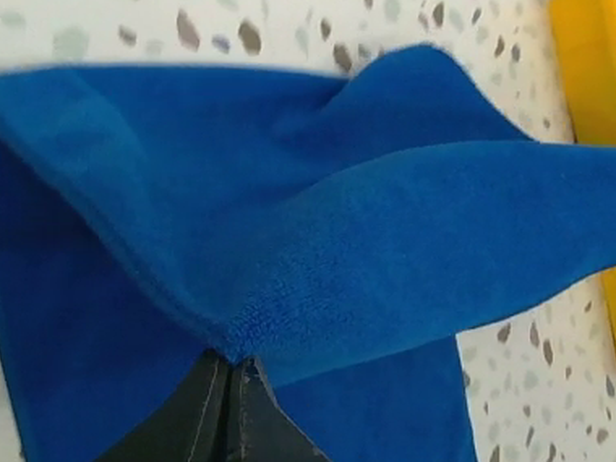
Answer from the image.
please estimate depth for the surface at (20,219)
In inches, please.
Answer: 10.6 in
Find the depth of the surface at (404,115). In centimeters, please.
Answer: 37.7 cm
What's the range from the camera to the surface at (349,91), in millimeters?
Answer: 374 mm
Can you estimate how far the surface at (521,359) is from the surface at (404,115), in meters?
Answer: 0.232 m
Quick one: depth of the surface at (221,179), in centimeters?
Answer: 31.6 cm
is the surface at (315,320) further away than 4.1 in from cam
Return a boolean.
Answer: true
